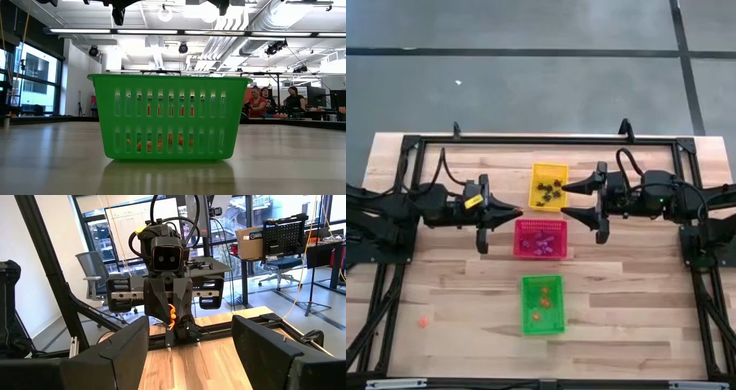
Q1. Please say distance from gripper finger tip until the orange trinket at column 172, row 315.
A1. 0.115 meters in a straight line.

